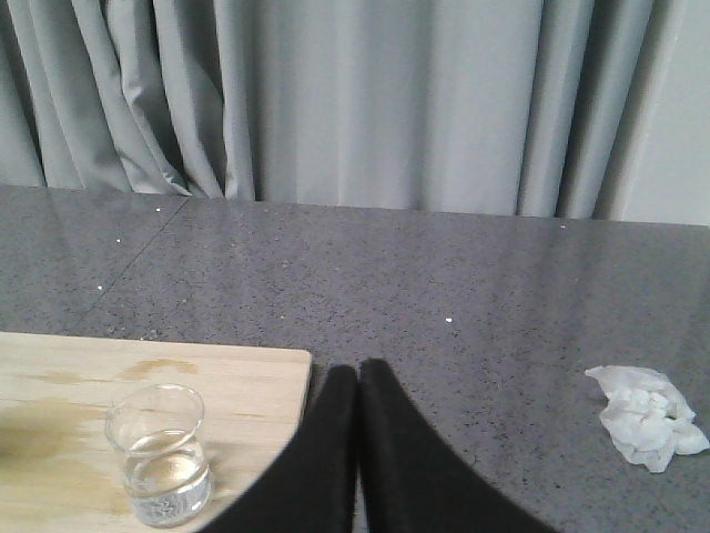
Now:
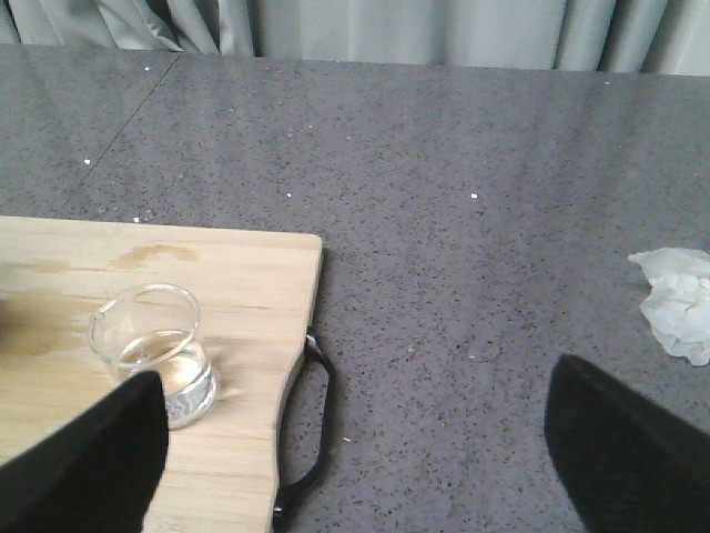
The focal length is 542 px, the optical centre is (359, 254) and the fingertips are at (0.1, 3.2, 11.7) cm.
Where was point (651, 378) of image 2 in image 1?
[614, 484]
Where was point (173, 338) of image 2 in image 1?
[177, 436]
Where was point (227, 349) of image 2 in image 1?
[222, 453]
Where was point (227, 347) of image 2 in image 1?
[222, 451]
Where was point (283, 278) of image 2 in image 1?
[275, 388]
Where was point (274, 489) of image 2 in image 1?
out of view
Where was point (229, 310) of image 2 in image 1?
[224, 417]
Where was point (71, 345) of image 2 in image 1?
[77, 449]
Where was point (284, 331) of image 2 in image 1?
[276, 436]
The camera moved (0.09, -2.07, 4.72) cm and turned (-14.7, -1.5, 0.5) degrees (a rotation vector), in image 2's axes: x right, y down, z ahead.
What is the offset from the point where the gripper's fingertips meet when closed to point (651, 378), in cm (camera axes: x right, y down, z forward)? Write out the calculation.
Match in image 1: (614, 484)
Lens distortion: small
With the camera's turn undone = (614, 484) rotated by (14.7, 1.5, -0.5) degrees = (614, 333)
Parallax in y = 333 − 378 = -45 px
Pixels from centre = 333 − 254 = 79 px
Depth = (focal length × move down − pixels from centre × move ahead) ÷ parallax = (542 × (-2.07) − 79 × 4.72) ÷ (-45) = (-1121.94 − 372.88) ÷ (-45) = -1494.82 ÷ (-45) = 33.2 cm
Right of the camera ≈ 17.7 cm
Down from the camera ≈ 7.4 cm
From the fingertips = (right, down, depth) − fingertips = (17.7, 7.4, 33.2) − (0.1, 3.2, 11.7) = (17.6, 4.2, 21.5) cm
Between the fingers? no
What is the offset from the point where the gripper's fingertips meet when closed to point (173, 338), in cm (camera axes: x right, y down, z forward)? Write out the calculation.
Match in image 1: (177, 436)
Lens distortion: small
With the camera's turn undone = (177, 436) rotated by (14.7, 1.5, -0.5) degrees = (202, 291)
Parallax in y = 291 − 338 = -47 px
Pixels from centre = 291 − 254 = 37 px
Depth = (focal length × move down − pixels from centre × move ahead) ÷ parallax = (542 × (-2.07) − 37 × 4.72) ÷ (-47) = (-1121.94 − 174.64) ÷ (-47) = -1296.58 ÷ (-47) = 27.6 cm
Right of the camera = (x − centre x) × depth ÷ focal length = (173 − 359) × 27.6 ÷ 542 = -9.5 cm
Down from the camera = (y − centre y) × depth ÷ focal length = (338 − 254) × 27.6 ÷ 542 = 4.3 cm
From the fingertips = (right, down, depth) − fingertips = (-9.5, 4.3, 27.6) − (0.1, 3.2, 11.7) = (-9.6, 1.1, 15.9) cm
Between the fingers? no
